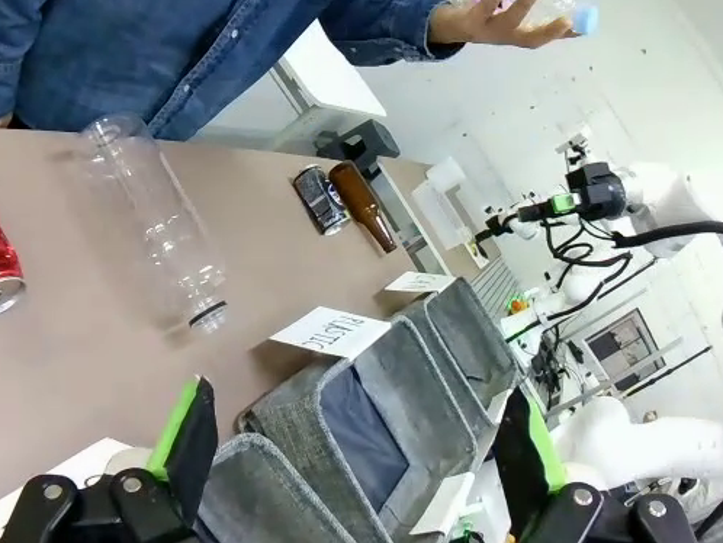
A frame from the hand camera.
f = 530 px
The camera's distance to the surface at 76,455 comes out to 31.9 cm.
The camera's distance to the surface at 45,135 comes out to 46.4 cm.
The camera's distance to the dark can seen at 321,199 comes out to 84.2 cm.
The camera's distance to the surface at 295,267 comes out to 73.1 cm.
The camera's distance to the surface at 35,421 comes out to 32.3 cm.
